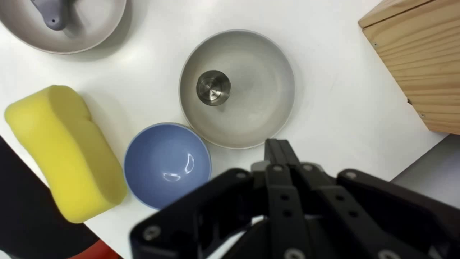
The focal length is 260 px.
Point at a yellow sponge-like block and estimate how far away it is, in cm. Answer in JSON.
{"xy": [53, 143], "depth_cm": 39.9}
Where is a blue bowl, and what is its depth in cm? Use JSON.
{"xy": [165, 165], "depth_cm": 51.3}
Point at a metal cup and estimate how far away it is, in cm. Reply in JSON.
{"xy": [213, 88], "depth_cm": 44.8}
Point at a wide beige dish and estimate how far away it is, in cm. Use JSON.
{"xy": [262, 90], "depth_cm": 53.8}
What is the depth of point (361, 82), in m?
0.562
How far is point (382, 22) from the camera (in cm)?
48.7
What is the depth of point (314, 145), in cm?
57.0
